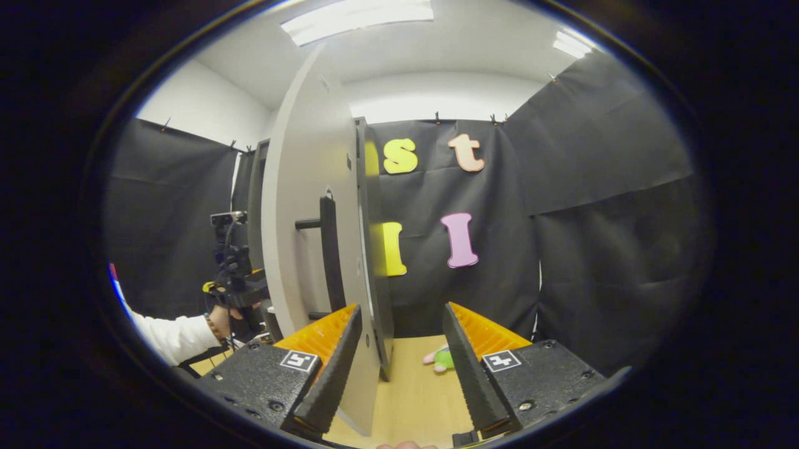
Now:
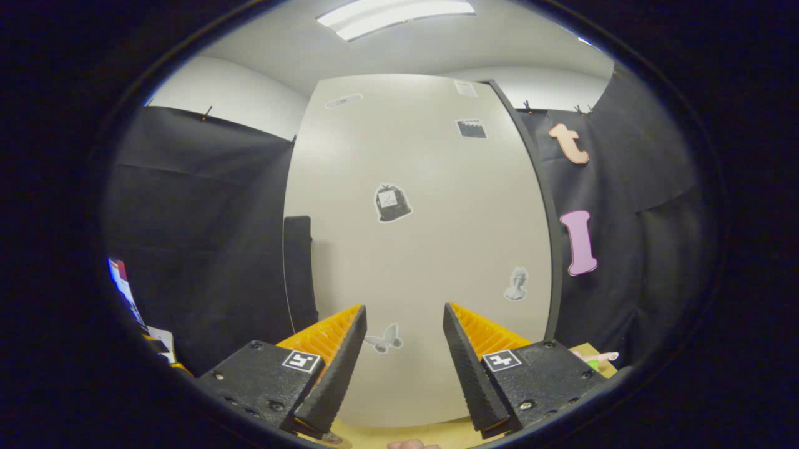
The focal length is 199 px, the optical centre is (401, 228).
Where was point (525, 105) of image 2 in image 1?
[436, 115]
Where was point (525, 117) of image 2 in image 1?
[428, 128]
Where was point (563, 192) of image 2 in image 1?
[448, 196]
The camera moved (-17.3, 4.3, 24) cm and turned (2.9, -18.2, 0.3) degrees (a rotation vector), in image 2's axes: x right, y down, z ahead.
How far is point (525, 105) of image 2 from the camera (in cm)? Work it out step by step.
In image 1: (436, 115)
Lens distortion: too large to triangulate
Estimated depth ≈ 79.2 cm
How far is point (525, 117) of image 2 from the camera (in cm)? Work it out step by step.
In image 1: (428, 128)
Lens distortion: too large to triangulate
Estimated depth ≈ 79.5 cm
